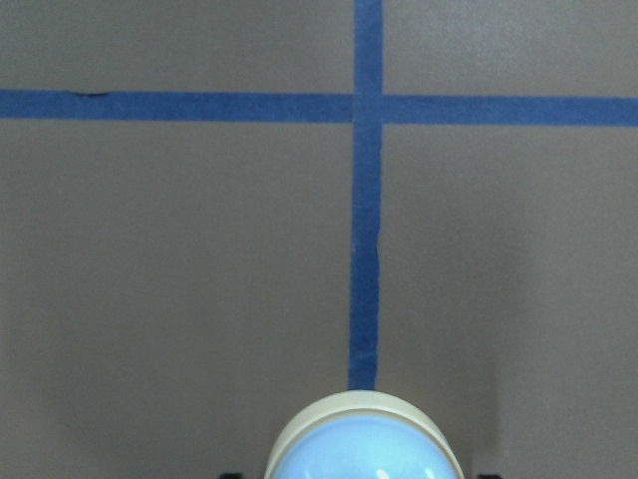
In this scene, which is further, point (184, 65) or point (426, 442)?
point (184, 65)

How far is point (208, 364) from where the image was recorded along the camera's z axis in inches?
6.15

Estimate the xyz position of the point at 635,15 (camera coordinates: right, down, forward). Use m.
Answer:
(0.107, -0.076, 0.155)

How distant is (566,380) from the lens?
15.4 centimetres

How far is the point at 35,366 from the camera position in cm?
15.7

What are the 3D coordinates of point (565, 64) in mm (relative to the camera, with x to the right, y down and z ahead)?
(83, -59, 155)

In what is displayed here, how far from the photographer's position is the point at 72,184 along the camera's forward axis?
158 millimetres

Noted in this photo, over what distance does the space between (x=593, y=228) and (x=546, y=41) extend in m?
0.07

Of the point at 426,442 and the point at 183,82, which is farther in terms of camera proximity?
the point at 183,82

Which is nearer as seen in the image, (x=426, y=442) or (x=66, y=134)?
(x=426, y=442)

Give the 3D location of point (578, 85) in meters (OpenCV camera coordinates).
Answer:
(0.088, -0.052, 0.155)

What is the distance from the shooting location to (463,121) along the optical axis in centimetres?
15.6

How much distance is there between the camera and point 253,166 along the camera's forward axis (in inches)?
6.17

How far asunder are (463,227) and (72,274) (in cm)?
13.4

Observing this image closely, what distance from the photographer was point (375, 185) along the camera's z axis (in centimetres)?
15.6

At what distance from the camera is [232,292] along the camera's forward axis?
0.16 metres

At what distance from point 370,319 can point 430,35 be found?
9.9cm

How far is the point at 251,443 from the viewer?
0.510ft

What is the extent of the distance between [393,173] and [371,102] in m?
0.03

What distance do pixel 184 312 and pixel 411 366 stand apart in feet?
0.26
